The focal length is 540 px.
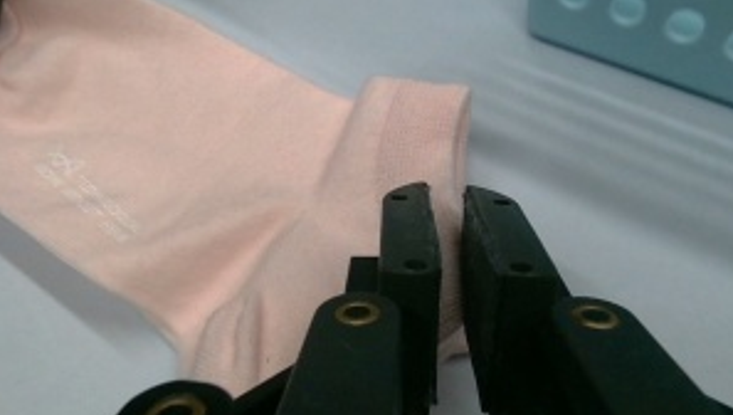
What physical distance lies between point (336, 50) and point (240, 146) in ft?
0.162

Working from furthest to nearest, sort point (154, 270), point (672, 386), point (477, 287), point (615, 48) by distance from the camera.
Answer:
point (615, 48) → point (154, 270) → point (477, 287) → point (672, 386)

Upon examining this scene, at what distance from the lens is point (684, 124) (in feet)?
0.473

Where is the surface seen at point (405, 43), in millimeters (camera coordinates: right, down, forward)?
(13, -53, 174)

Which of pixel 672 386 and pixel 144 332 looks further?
pixel 144 332

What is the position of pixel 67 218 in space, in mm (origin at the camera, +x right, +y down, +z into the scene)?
(-76, 3, 143)

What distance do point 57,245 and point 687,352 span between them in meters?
0.151

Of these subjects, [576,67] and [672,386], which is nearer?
[672,386]

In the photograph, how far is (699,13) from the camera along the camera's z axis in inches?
4.99

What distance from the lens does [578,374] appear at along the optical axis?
0.194 feet

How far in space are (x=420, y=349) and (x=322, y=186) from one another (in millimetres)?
65

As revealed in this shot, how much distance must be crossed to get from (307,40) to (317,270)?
3.79 inches

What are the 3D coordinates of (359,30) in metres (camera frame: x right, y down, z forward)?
(-0.002, -0.059, 0.180)

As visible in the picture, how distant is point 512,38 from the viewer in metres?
0.169

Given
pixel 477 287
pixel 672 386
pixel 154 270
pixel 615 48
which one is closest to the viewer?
pixel 672 386

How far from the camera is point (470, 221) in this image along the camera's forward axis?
0.092 metres

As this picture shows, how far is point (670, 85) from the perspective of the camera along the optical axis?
15.0 cm

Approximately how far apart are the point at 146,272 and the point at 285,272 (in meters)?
0.034

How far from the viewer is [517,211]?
89 millimetres

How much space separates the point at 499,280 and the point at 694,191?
9.4cm

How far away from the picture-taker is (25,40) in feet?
0.562

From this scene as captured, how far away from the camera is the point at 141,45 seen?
174mm

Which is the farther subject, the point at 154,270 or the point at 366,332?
the point at 154,270
